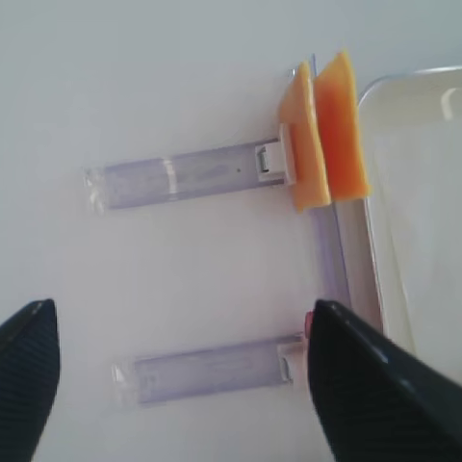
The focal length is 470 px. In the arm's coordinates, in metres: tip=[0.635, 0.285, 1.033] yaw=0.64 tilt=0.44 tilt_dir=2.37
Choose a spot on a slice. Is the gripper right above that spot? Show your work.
Slice: at (335, 84)
Going straight down, the gripper lands at: (203, 264)
Error right in the image ~ 0.080 m
Error up in the image ~ 0.110 m
Image right, in the arm's axes = (cos(yaw), sin(yaw)) = (cos(0.64), sin(0.64)) = (0.802, 0.597)
Image up, in the arm's axes = (-sin(yaw), cos(yaw)) = (-0.597, 0.802)
Move = error right * image right + error up * image up = 0.080 * (0.802, 0.597) + 0.110 * (-0.597, 0.802) = (-0.002, 0.136) m
Goal = tip + move = (0.635, 0.285) + (-0.002, 0.136) = (0.633, 0.421) m
Length of the move = sqrt((-0.002)**2 + 0.136**2) = 0.136 m
Lined up (within 0.02 m)? 0.136 >= 0.02, so no
